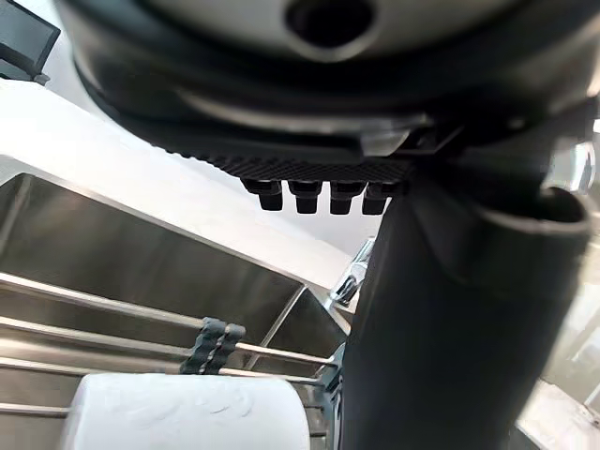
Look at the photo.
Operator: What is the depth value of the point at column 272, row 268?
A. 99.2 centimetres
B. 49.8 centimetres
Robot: B.
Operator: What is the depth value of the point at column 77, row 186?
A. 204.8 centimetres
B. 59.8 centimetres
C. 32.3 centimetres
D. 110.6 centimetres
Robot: C.
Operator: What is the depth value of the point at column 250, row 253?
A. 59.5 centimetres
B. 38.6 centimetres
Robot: A.
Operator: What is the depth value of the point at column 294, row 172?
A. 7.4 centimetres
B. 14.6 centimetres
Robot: A.
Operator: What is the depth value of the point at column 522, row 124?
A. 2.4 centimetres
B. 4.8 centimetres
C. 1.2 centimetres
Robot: B.
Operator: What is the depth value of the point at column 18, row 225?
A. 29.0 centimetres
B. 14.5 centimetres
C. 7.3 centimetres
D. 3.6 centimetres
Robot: A.
